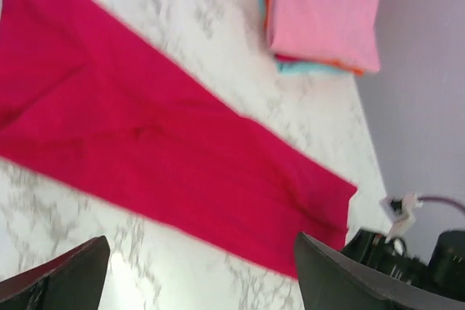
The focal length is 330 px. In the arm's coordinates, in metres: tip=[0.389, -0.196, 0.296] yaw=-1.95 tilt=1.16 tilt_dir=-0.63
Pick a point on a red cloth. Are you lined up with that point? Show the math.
Red cloth: pixel (60, 92)
Going straight down, the gripper lands at: (87, 260)
Gap right in the image: about -0.049 m
Gap up in the image: about 0.191 m
Image right, in the arm's axes = (cos(yaw), sin(yaw)) = (cos(-1.95), sin(-1.95)) = (-0.370, -0.929)
Image up, in the arm's axes = (-sin(yaw), cos(yaw)) = (0.929, -0.370)
Move = gap right * image right + gap up * image up = -0.049 * (-0.370, -0.929) + 0.191 * (0.929, -0.370) = (0.196, -0.025) m
New position = tip + move = (0.389, -0.196) + (0.196, -0.025) = (0.585, -0.221) m
Length of the move = sqrt(0.196^2 + (-0.025)^2) = 0.198 m
Lined up (within 0.02 m)? 0.198 >= 0.02, so no
